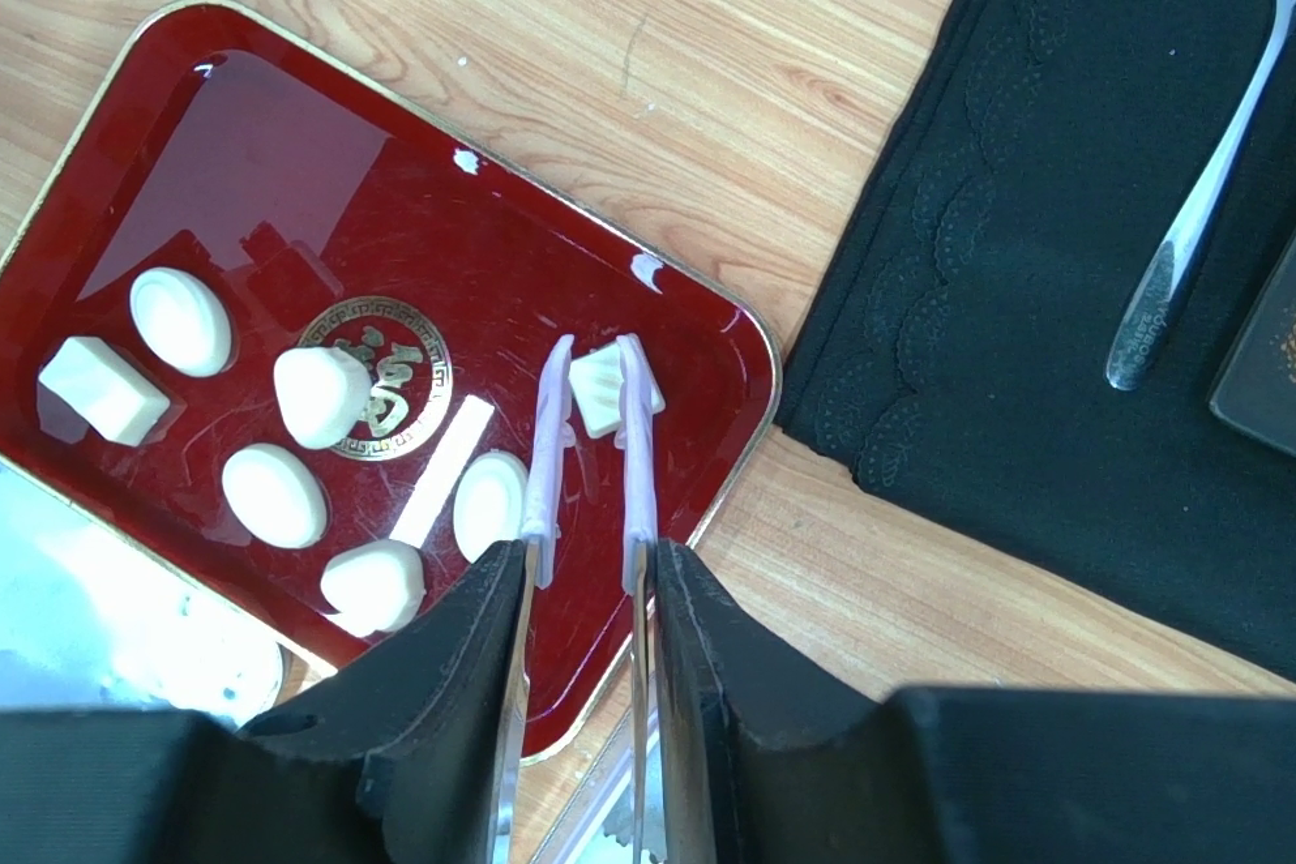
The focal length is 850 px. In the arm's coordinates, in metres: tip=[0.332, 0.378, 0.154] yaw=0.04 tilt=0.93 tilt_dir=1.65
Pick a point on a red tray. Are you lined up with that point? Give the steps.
Red tray: at (257, 174)
Going straight down, the gripper lands at: (607, 537)
Offset right in the image ≈ -0.118 m
Offset up in the image ≈ 0.124 m
Image right, in the arm's axes = (cos(yaw), sin(yaw)) = (cos(0.04), sin(0.04)) = (0.999, 0.040)
Image up, in the arm's axes = (-sin(yaw), cos(yaw)) = (-0.040, 0.999)
Move = offset right × image right + offset up × image up = -0.118 × (0.999, 0.040) + 0.124 × (-0.040, 0.999) = (-0.123, 0.119) m
Goal = tip + move = (0.332, 0.378) + (-0.123, 0.119) = (0.209, 0.497) m
Distance to move = √((-0.123)² + 0.119²) = 0.171 m
Lined up (within 0.02 m)? 0.171 ≥ 0.02, so no
